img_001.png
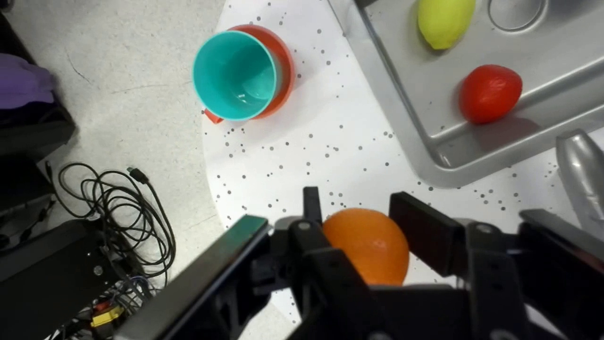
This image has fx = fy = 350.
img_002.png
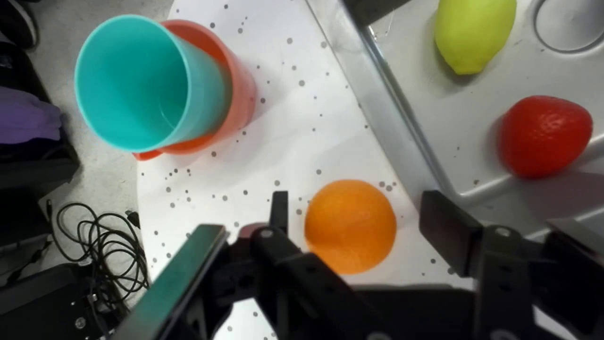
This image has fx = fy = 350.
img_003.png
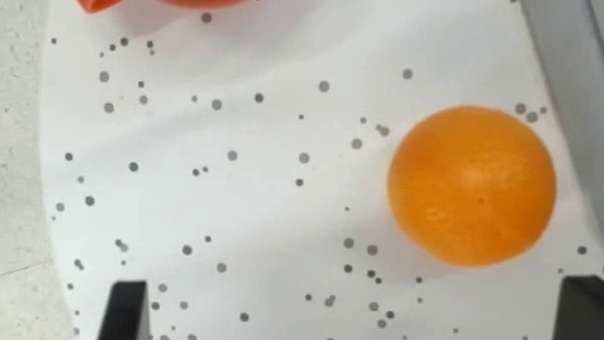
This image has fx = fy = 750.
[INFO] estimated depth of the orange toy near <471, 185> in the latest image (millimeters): 189
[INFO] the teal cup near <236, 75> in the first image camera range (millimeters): 243
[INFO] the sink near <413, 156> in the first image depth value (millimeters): 249
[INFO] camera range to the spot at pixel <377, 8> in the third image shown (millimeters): 224
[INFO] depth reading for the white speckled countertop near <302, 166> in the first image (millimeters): 275
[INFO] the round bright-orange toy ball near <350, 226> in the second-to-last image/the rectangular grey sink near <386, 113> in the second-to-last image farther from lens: rectangular grey sink
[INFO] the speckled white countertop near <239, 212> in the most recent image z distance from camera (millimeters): 240
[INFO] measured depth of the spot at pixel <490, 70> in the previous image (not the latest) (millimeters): 215
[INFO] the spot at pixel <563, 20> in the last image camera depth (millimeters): 211
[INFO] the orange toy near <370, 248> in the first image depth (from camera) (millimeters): 132
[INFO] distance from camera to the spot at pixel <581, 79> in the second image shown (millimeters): 204
